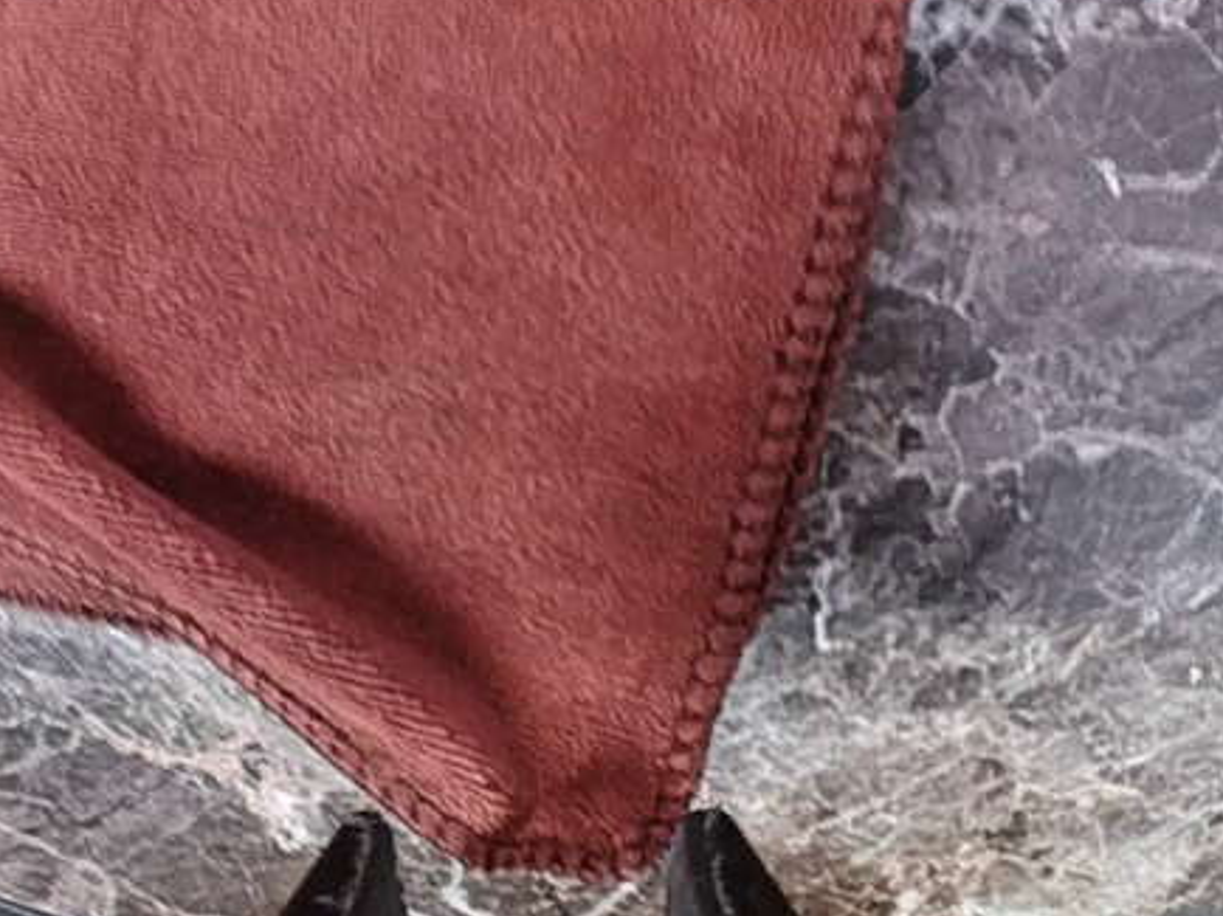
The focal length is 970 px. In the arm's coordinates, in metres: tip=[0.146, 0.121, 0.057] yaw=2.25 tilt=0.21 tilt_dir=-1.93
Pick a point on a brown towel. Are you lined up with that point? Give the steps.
Brown towel: at (266, 201)
Where the gripper would land: (567, 659)
Gap right in the picture: about -0.039 m
Gap up in the picture: about 0.063 m
Picture right, in the arm's axes = (cos(yaw), sin(yaw)) = (cos(2.25), sin(2.25)) = (-0.628, 0.778)
Picture up, in the arm's axes = (-sin(yaw), cos(yaw)) = (-0.778, -0.628)
Move = gap right * picture right + gap up * picture up = -0.039 * (-0.628, 0.778) + 0.063 * (-0.778, -0.628) = (-0.025, -0.070) m
New position = tip + move = (0.146, 0.121) + (-0.025, -0.070) = (0.121, 0.051) m
Length of the move = sqrt((-0.025)^2 + (-0.070)^2) = 0.074 m
Lined up (within 0.02 m)? 0.074 >= 0.02, so no
